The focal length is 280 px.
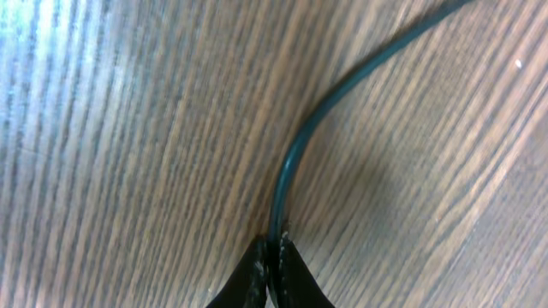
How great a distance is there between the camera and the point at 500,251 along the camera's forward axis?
12.1 centimetres

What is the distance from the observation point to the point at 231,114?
7.8 cm

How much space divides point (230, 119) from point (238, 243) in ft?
0.14

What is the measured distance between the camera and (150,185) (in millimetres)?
80

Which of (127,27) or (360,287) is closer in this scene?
(127,27)

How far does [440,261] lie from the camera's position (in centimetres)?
11.5

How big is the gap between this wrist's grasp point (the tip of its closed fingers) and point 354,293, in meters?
0.04

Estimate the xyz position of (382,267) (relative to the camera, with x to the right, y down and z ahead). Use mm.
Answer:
(43, 45, 110)

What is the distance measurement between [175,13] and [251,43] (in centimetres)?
2.0

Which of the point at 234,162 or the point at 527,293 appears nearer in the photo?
the point at 234,162

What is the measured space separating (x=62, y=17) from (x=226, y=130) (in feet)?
0.15

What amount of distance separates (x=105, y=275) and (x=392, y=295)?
0.11m

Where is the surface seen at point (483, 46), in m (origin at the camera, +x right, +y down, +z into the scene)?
(0.065, -0.034, 0.086)

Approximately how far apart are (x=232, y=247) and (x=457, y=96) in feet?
0.29

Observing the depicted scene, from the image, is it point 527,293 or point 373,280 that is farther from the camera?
point 527,293

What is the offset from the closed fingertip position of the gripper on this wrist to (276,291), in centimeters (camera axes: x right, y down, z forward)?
(0.1, 1.3, 0.0)

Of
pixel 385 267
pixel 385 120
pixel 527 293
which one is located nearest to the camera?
pixel 385 120

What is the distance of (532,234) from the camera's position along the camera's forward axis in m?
0.12

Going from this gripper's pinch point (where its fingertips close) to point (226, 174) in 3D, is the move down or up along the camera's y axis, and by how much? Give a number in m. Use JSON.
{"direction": "up", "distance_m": 0.028}

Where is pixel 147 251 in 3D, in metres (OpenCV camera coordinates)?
(-0.040, 0.031, 0.087)

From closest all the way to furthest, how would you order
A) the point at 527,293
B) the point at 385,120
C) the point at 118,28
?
1. the point at 118,28
2. the point at 385,120
3. the point at 527,293

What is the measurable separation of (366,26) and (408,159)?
0.151 feet

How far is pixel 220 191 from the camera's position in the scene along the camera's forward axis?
8.5 centimetres

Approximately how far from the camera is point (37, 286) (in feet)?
0.28

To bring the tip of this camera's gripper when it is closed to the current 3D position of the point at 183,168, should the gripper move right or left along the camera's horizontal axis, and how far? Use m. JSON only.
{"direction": "left", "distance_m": 0.025}

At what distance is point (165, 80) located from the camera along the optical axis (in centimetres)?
7.2

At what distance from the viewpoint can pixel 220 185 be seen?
84mm
